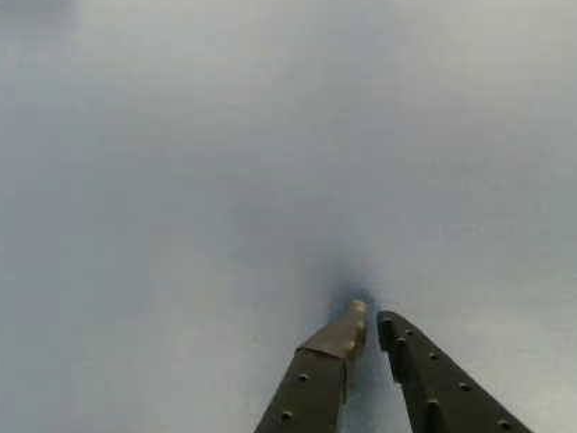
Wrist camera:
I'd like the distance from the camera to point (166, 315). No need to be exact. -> 147mm
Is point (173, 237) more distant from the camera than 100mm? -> Yes
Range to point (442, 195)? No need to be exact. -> 145mm
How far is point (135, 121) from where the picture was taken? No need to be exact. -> 149mm
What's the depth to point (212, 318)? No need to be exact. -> 146mm
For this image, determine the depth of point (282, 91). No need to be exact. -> 148mm
